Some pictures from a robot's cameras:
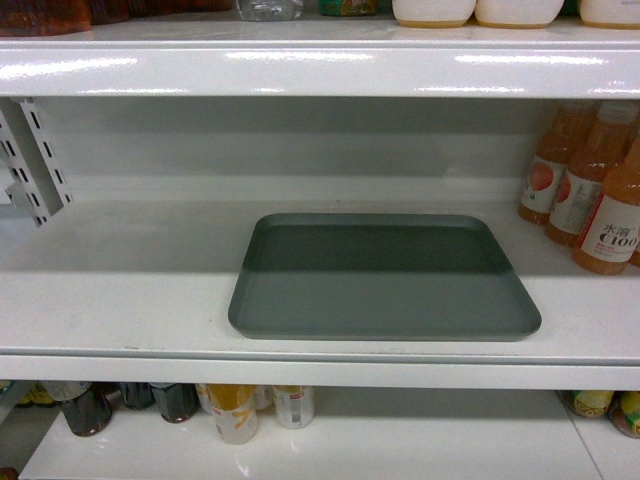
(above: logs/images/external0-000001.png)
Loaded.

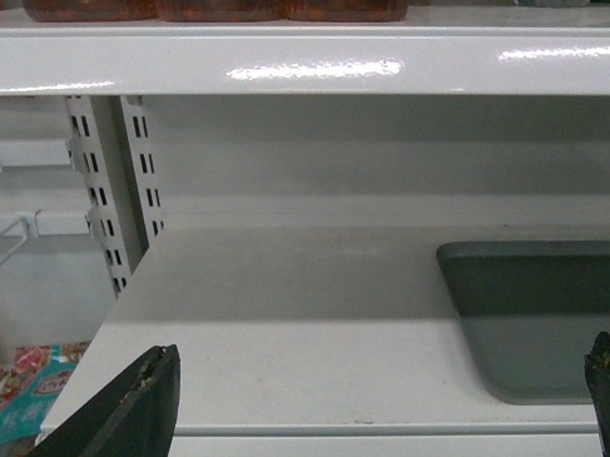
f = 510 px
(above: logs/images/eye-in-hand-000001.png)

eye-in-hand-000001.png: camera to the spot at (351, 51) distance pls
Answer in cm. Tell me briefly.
About 26.0 cm from the camera.
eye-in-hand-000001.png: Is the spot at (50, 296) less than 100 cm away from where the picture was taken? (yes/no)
Yes
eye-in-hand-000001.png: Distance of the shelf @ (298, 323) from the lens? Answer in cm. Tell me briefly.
I'd say 51.4 cm.
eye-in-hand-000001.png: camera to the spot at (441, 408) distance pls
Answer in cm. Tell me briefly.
It's about 40.5 cm away.
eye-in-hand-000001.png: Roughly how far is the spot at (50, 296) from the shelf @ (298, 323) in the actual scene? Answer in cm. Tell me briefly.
Estimated: 41.4 cm.
